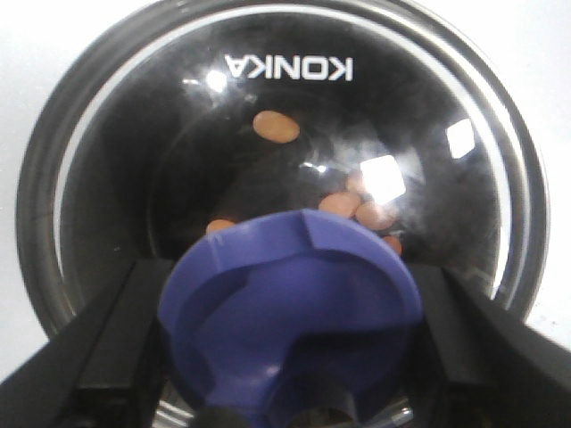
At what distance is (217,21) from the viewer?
18.6 centimetres

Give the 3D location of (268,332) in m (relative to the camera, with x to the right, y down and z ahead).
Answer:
(-0.003, 0.028, 0.088)

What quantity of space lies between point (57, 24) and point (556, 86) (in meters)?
0.293

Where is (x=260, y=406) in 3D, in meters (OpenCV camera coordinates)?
(-0.005, 0.042, 0.087)

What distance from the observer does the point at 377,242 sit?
0.274ft

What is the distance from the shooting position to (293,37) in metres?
0.185

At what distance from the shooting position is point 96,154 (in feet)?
0.616

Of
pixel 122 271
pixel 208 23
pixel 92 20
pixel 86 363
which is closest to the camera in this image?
pixel 86 363

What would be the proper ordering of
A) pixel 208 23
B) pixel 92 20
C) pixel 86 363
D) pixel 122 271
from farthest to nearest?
1. pixel 92 20
2. pixel 208 23
3. pixel 122 271
4. pixel 86 363

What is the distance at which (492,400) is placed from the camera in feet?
0.248

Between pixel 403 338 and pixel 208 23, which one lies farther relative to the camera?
pixel 208 23

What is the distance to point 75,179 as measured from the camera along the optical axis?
0.187 meters

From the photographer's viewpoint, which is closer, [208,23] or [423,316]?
[423,316]

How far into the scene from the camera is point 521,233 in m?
0.188

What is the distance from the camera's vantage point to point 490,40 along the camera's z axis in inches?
10.19

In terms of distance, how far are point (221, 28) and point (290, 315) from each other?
140mm

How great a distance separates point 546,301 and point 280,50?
22.3cm

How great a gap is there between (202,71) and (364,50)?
0.069 metres

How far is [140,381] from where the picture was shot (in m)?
0.077

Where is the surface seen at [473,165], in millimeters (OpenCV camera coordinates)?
(80, -12, 188)

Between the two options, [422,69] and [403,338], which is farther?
[422,69]

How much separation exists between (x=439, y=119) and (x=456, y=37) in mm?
35
